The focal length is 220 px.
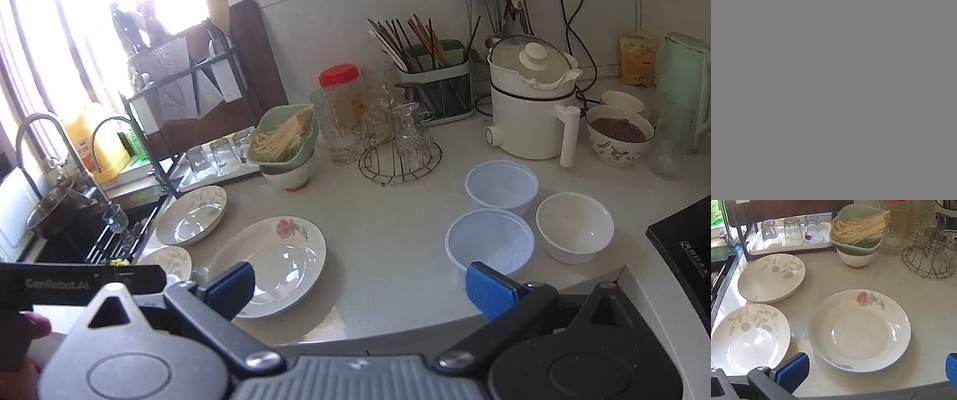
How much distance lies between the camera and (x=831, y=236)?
0.55 m

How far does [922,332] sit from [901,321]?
0.196 ft

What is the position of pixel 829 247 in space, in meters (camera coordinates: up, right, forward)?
(0.160, -0.016, 0.658)

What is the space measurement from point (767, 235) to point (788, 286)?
0.781 ft

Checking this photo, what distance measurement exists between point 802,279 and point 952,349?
38.0 centimetres

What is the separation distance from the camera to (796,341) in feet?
1.47

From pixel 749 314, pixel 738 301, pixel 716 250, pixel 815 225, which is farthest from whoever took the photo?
pixel 716 250

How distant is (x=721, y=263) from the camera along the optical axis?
679 mm

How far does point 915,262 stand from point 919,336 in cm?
26.6

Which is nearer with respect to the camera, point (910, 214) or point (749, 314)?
point (749, 314)

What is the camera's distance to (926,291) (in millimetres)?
529

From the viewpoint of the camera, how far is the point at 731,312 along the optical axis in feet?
1.53

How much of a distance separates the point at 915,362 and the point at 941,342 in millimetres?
82

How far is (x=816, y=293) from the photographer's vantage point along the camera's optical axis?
541mm

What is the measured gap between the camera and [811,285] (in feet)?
1.84

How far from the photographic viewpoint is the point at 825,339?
435 mm

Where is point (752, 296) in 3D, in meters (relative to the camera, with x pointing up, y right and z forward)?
(0.009, -0.211, 0.532)

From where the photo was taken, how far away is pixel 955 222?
2.063 ft

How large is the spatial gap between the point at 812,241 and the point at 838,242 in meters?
0.17

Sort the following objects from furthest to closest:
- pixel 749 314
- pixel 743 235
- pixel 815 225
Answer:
pixel 815 225 > pixel 743 235 > pixel 749 314

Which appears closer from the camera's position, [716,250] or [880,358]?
[880,358]

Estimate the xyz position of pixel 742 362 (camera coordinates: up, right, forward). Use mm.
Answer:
(-125, -195, 414)

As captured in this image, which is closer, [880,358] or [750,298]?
[880,358]
